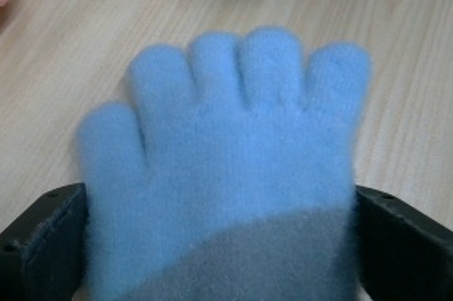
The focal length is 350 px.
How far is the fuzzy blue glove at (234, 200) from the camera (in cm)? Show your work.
Real span ≈ 6.9 cm
Opposite edges: (90, 200), (353, 200)
Apparent span = 353 − 90 = 263 px
Depth = focal length × real span ÷ apparent span = 350 × 6.9 ÷ 263 = 9.2 cm
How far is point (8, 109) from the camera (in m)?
0.118
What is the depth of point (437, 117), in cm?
13.1
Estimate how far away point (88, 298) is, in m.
0.083
